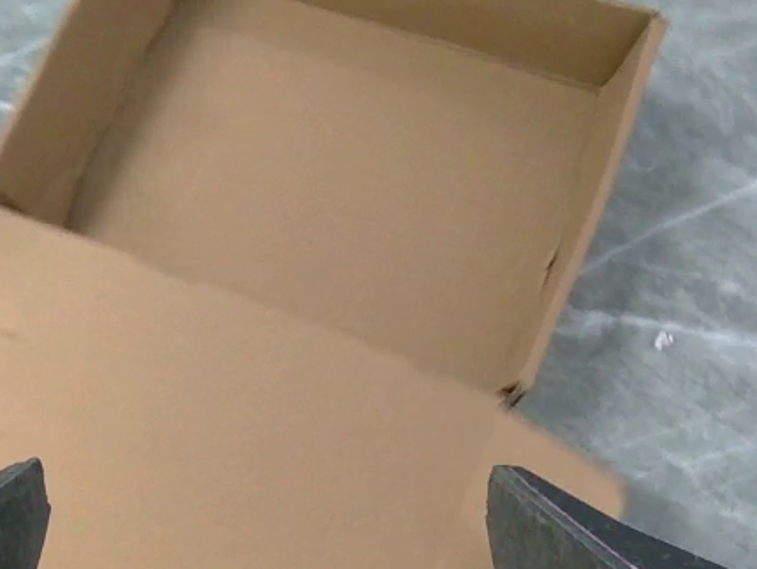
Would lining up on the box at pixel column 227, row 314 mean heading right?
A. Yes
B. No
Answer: B.
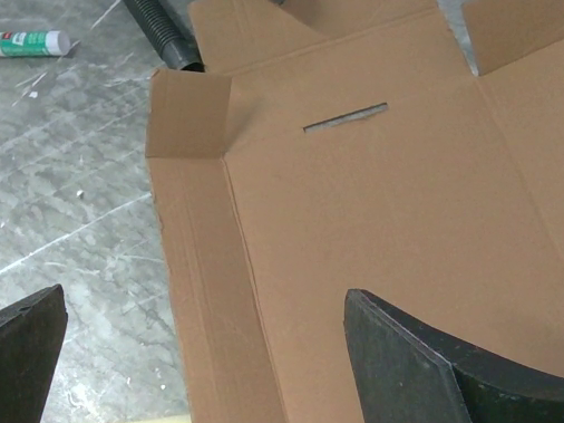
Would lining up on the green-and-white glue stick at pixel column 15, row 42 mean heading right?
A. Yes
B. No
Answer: B.
